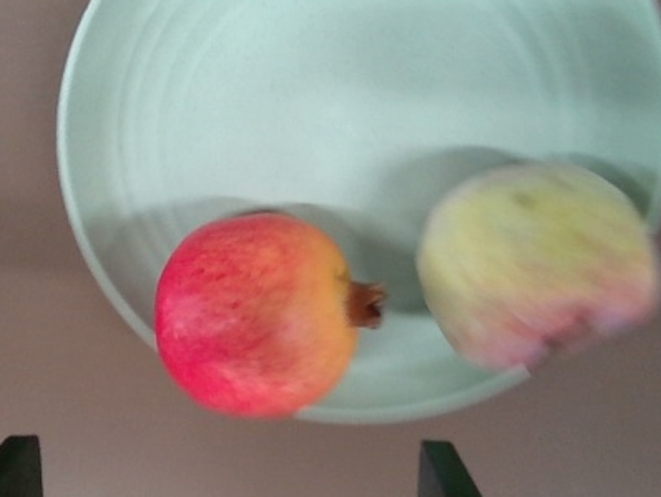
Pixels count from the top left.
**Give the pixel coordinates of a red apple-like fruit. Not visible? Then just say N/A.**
column 253, row 334

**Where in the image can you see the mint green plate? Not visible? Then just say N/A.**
column 366, row 19

